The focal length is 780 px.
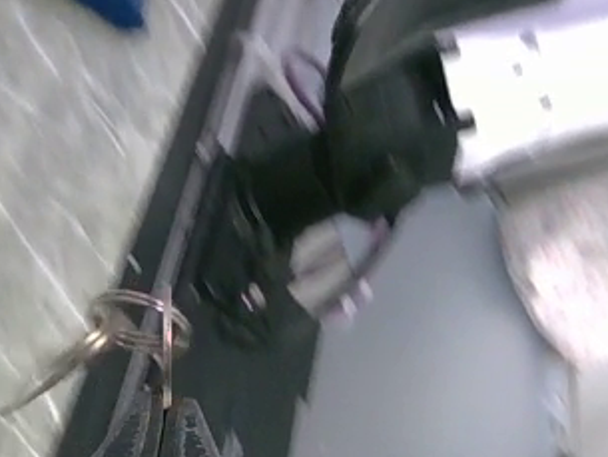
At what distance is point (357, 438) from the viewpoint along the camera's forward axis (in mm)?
539

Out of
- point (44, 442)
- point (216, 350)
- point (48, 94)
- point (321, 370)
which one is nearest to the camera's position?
point (44, 442)

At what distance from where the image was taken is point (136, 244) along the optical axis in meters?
0.439

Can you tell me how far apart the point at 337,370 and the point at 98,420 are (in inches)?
8.49

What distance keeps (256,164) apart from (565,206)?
17.02 inches

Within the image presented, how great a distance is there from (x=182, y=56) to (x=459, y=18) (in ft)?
1.337

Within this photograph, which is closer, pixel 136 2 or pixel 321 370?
pixel 136 2

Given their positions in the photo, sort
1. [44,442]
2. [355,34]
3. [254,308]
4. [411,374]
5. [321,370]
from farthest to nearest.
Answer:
[411,374] → [321,370] → [254,308] → [44,442] → [355,34]

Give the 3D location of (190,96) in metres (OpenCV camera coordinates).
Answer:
(-0.077, -0.087, 0.530)

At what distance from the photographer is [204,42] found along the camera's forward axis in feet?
1.862

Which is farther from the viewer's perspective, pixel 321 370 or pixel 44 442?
pixel 321 370

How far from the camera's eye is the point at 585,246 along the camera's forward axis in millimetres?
834

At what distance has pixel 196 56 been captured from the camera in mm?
553

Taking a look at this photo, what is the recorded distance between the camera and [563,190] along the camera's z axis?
33.16 inches

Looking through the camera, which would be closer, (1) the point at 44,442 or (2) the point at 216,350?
(1) the point at 44,442

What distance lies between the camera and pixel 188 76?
1.761 feet

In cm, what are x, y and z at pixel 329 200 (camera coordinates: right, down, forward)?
(1.5, -1.6, 49.4)

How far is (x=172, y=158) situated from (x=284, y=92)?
0.534 feet

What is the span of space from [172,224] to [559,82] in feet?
0.740

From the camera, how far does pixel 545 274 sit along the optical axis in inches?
33.29

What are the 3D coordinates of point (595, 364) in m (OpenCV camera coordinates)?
(0.327, 0.156, 0.921)

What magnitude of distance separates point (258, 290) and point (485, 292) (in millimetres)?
378

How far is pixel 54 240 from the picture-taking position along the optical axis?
392 millimetres
